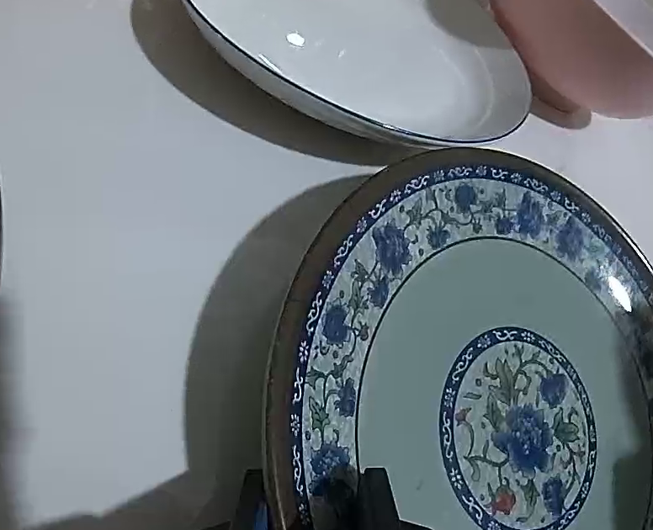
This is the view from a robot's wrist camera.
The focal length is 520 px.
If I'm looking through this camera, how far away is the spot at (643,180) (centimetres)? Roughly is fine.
around 31cm
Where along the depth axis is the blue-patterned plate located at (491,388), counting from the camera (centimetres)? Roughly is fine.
around 16cm
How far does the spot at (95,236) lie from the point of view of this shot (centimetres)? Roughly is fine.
around 14cm
